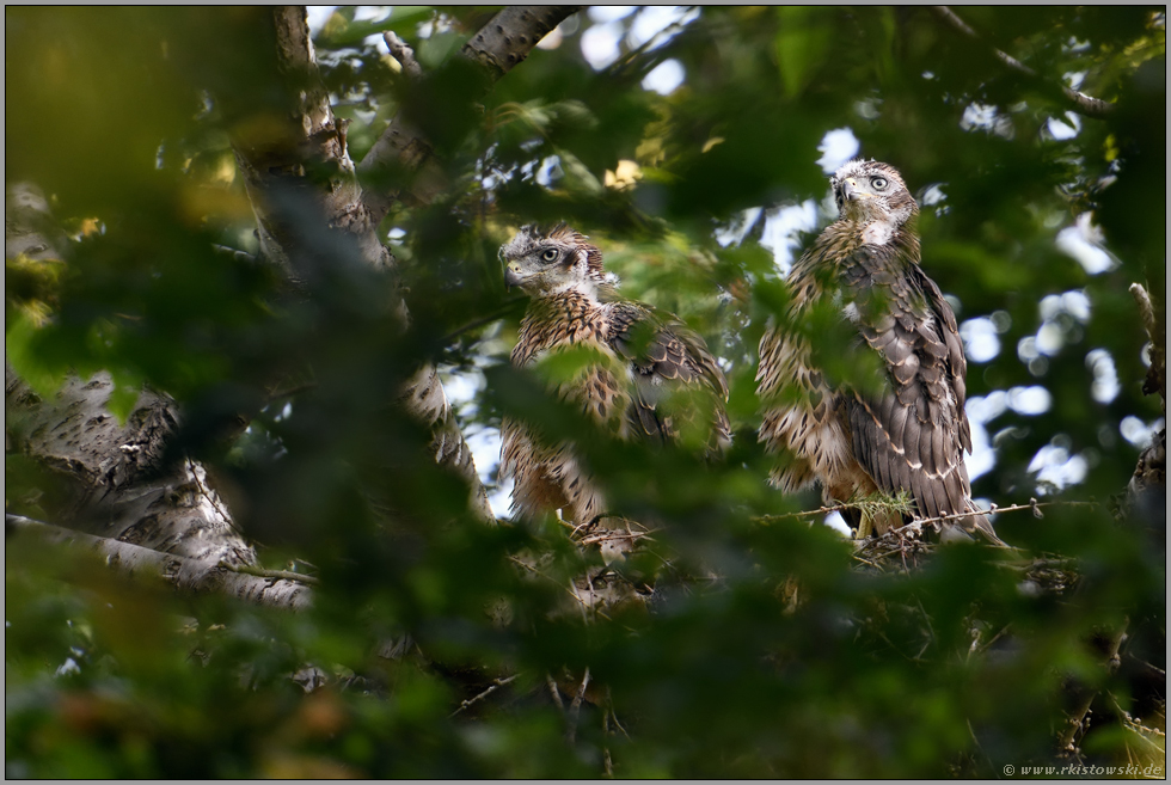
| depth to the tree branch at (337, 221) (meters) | 1.306 |
